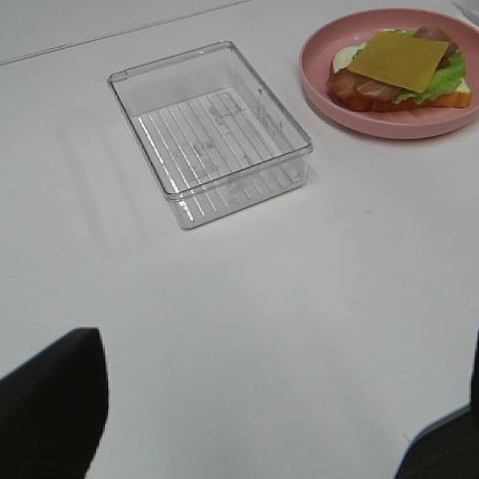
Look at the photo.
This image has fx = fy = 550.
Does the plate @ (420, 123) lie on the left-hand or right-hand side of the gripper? right
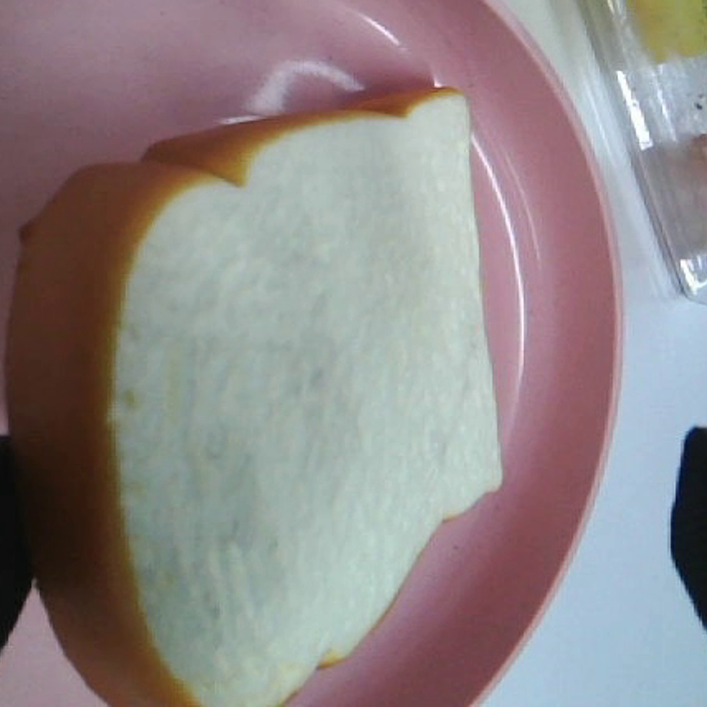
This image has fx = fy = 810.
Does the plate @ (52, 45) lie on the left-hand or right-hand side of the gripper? left
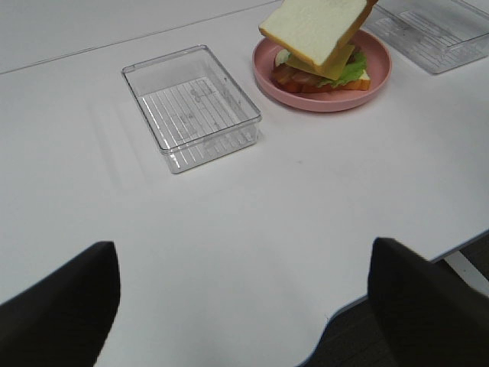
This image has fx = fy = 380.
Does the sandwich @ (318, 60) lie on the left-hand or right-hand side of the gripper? right
